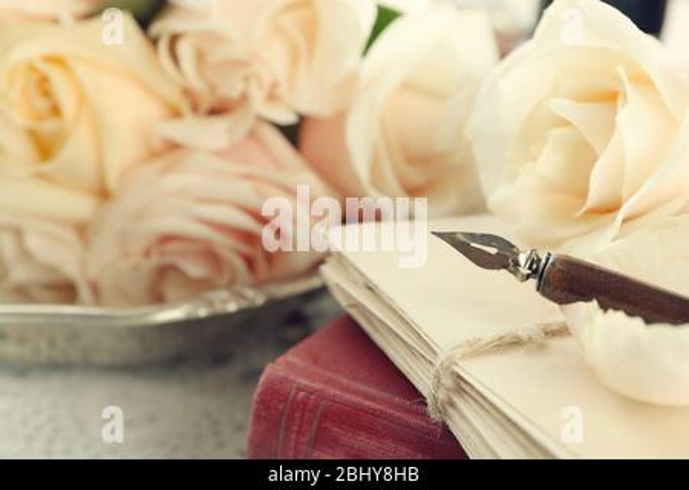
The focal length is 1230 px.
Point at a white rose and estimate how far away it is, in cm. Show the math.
Pixel: (199, 222)
Edge pixels: (89, 274), (313, 173)
Apparent span = √((313 − 89)² + (274 − 173)²) = 246 px
Physical span ≈ 8.9 cm
Distance = focal length × physical span ÷ apparent span = 1230 × 8.9 ÷ 246 = 44.5 cm
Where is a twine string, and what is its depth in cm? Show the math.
Pixel: (480, 348)
Edge pixels: (427, 400), (561, 322)
Apparent span = √((561 − 427)² + (400 − 322)²) = 155 px
Physical span ≈ 4.4 cm
Distance = focal length × physical span ÷ apparent span = 1230 × 4.4 ÷ 155 = 34.9 cm
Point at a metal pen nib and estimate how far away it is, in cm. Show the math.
Pixel: (495, 253)
Edge pixels: (432, 231), (539, 270)
Apparent span = √((539 − 432)² + (270 − 231)²) = 114 px
Physical span ≈ 3.4 cm
Distance = focal length × physical span ÷ apparent span = 1230 × 3.4 ÷ 114 = 36.7 cm
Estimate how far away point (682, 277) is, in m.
0.357
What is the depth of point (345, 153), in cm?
46.8
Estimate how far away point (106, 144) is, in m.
0.444
